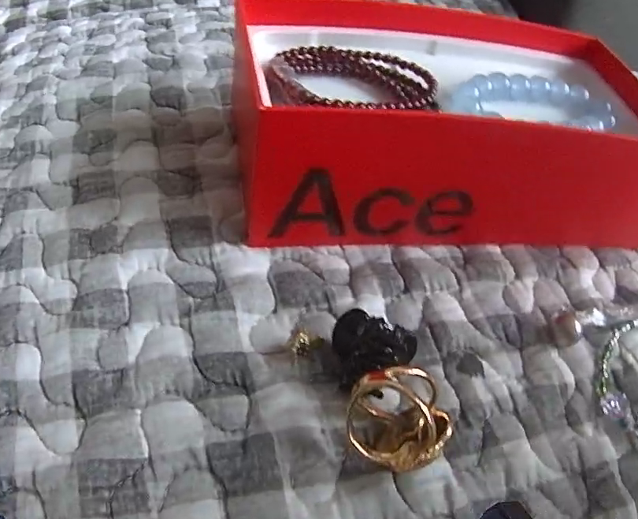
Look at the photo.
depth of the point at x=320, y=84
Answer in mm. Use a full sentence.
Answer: The camera is separated from the point at x=320, y=84 by 224 millimetres.
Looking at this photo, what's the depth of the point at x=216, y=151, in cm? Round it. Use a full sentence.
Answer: From the viewpoint of this photo, the point at x=216, y=151 is 24 centimetres away.
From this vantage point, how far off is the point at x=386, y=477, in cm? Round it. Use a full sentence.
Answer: In this image, the depth of the point at x=386, y=477 is roughly 15 centimetres.
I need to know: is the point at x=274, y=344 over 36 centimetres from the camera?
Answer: No.
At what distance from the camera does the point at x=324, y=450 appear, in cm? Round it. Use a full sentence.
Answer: Along the camera's viewing axis, the point at x=324, y=450 is 15 centimetres out.
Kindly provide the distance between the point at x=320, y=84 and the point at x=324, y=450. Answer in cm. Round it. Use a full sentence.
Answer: Measured point to point, the point at x=320, y=84 and the point at x=324, y=450 are 14 centimetres apart.
